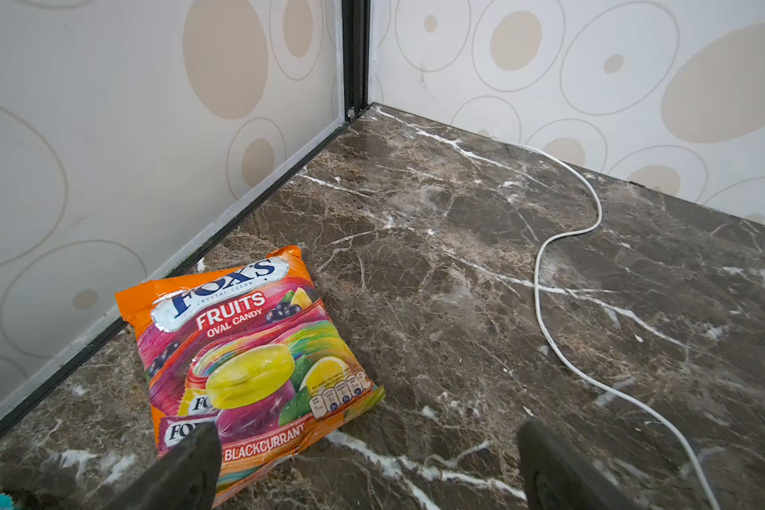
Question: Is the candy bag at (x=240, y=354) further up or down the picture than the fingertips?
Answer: up

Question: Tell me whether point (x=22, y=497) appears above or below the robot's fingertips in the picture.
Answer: below

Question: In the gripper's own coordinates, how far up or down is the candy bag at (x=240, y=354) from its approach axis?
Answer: 4.3 cm down

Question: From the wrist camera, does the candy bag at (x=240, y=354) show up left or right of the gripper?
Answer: left

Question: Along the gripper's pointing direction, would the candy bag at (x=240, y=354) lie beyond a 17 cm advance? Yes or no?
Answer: no

